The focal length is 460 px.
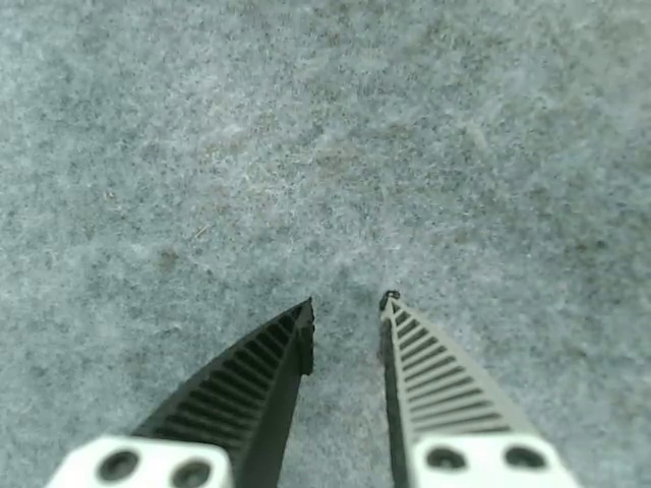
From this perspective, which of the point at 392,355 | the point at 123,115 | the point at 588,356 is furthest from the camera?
the point at 123,115

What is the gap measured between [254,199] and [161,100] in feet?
0.141

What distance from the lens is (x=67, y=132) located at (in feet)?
0.469

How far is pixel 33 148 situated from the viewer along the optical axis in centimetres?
14.4

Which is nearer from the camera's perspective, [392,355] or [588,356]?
[392,355]

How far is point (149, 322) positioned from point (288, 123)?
0.071 meters

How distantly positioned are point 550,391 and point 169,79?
0.140 meters

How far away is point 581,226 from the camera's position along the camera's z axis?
12.3cm

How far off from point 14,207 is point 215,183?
0.210 feet

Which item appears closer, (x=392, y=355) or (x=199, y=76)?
(x=392, y=355)

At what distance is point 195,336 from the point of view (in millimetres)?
133

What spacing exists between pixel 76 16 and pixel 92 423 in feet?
0.412

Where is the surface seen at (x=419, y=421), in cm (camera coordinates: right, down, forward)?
(1.6, 3.0, 7.7)

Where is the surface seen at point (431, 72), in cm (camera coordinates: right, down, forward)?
(3.1, -4.9, 13.2)

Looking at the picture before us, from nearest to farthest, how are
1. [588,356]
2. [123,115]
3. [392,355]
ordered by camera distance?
[392,355] → [588,356] → [123,115]

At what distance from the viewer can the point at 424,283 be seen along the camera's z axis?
0.418ft

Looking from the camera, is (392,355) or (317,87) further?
(317,87)

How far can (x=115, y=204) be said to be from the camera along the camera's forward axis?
0.457ft

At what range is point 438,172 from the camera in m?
0.129

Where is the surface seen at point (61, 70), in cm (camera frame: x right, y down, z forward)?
(-8.3, -5.4, 14.5)

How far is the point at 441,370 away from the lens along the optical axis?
0.294ft

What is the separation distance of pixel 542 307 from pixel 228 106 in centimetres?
10.6

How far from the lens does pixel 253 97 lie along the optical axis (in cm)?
13.7
